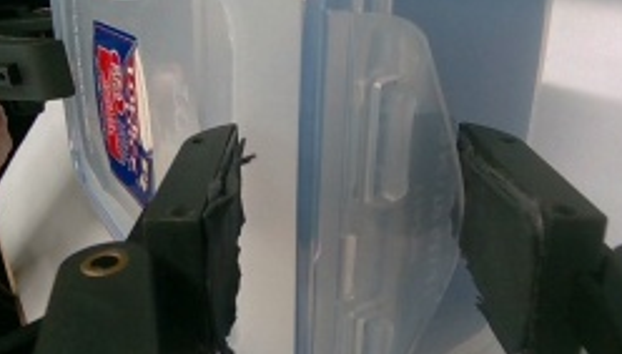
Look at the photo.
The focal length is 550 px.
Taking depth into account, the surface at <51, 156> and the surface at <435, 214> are 41.2cm apart.
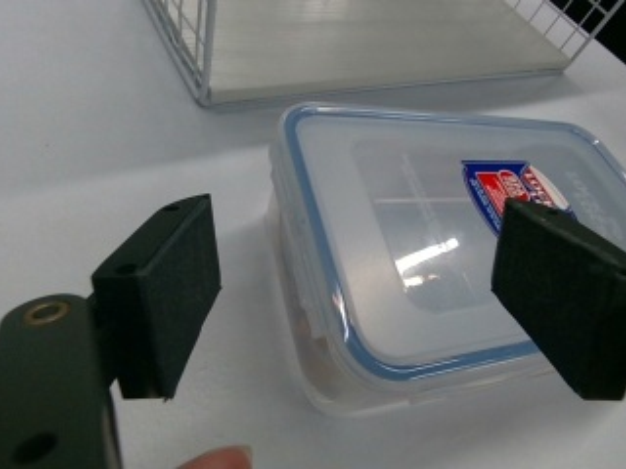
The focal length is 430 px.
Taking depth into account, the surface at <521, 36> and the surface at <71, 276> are 46.4cm apart.
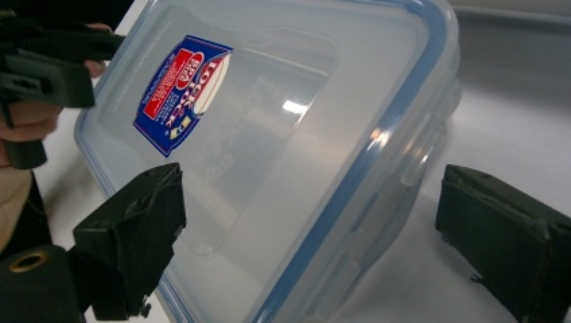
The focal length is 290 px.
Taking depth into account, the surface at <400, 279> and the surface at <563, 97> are 9.4cm apart.
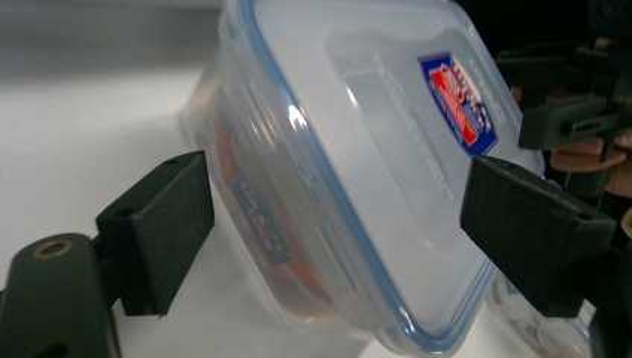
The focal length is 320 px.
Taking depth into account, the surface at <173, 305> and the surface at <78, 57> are 9.7cm apart.
